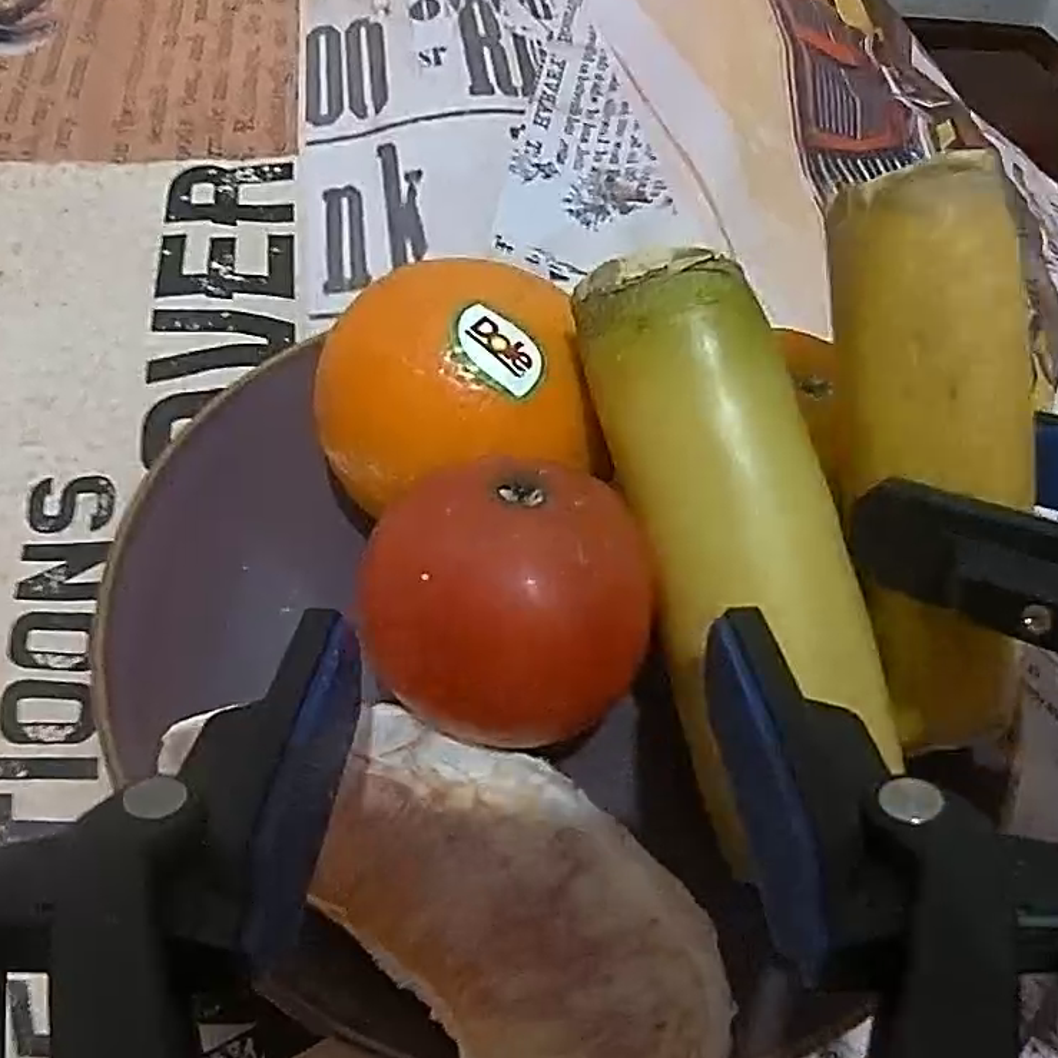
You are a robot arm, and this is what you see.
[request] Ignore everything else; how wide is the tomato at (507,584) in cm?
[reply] ~4.7 cm.
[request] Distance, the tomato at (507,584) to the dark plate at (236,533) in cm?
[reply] ~7.8 cm.
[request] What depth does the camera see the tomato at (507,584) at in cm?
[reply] ~13.0 cm.
